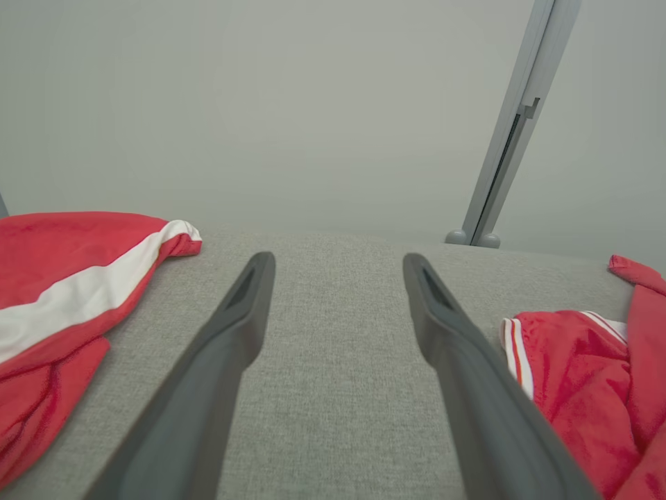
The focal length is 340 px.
Can you tell me which is farther away, the grey upright post at [503, 160] or the point at [522, 408]?
A: the grey upright post at [503, 160]
B: the point at [522, 408]
Answer: A
Determine whether the point at [156, 21] is positioned at a distance of less than 10 inches from the camera.
A: No
B: Yes
Answer: A
i need the depth for the point at [649, 463]
A: 20 inches
B: 5 inches
C: 10 inches
Answer: B
The point at [287, 431] or the point at [300, 292]: which one is farther away from the camera?
A: the point at [300, 292]
B: the point at [287, 431]
Answer: A
